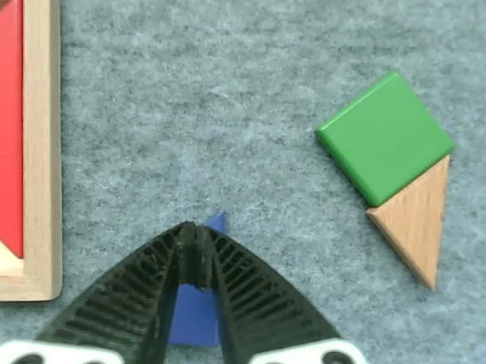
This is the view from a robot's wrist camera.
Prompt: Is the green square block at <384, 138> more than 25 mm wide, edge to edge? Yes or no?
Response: Yes.

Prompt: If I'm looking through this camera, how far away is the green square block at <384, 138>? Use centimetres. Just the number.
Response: 13.5

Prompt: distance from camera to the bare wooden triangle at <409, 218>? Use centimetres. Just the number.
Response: 13.5

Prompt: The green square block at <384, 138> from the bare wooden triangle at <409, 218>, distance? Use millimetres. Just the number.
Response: 29

